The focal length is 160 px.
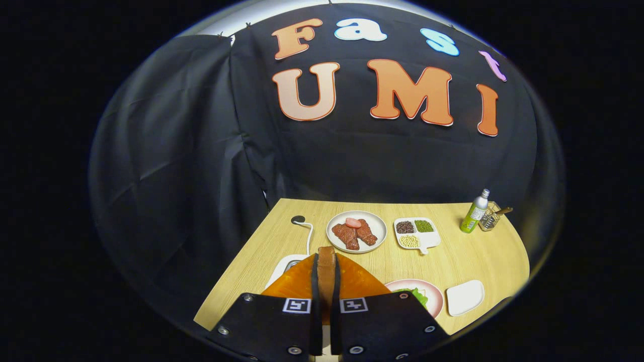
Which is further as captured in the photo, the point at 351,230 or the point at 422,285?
the point at 351,230

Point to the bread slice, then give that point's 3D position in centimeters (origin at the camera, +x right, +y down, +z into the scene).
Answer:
(326, 266), at (0.0, 6.8, 11.0)

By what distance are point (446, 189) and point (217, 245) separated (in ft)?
3.967

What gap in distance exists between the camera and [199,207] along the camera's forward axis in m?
0.594

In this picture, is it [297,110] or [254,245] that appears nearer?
[254,245]

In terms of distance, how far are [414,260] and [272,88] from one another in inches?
38.39

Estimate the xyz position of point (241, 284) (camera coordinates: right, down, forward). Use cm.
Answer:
(-22.7, 29.6, 32.4)

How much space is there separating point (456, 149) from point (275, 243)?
33.18 inches

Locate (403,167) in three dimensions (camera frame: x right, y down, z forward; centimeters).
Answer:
(34.5, -10.5, 67.4)

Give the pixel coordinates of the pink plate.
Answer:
(433, 294)

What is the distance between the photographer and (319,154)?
30.11 inches

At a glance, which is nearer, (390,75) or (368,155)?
(390,75)

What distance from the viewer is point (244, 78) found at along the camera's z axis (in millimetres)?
584

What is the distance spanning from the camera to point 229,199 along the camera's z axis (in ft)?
2.383

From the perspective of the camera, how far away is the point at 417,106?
1.664 feet

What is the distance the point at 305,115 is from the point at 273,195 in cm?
55.8

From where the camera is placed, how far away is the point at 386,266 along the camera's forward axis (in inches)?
15.20

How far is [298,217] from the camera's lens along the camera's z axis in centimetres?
60.5

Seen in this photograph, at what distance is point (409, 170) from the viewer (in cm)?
67.4
